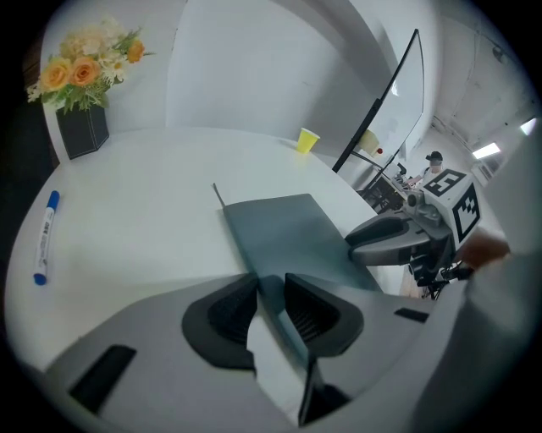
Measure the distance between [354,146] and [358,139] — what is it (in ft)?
0.154

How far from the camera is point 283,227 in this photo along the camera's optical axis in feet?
0.474

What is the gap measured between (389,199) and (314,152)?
2.118m

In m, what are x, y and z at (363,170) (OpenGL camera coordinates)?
(1.503, 0.699, -1.730)

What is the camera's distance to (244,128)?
0.556 meters

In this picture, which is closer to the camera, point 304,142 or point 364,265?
point 364,265

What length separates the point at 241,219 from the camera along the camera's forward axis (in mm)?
136

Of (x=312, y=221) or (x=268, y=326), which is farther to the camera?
(x=312, y=221)

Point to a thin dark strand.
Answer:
[217, 193]

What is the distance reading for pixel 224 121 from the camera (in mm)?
483

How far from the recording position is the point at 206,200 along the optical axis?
154 mm

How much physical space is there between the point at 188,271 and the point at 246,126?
2.180 ft

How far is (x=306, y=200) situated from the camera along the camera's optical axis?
188mm

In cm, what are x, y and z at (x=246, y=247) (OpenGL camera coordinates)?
(-2.5, -3.4, -12.5)

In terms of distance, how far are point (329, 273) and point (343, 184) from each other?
0.337 meters

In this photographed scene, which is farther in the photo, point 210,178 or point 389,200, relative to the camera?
point 389,200

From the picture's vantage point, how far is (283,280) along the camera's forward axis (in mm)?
114

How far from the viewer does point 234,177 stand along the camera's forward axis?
20.5cm
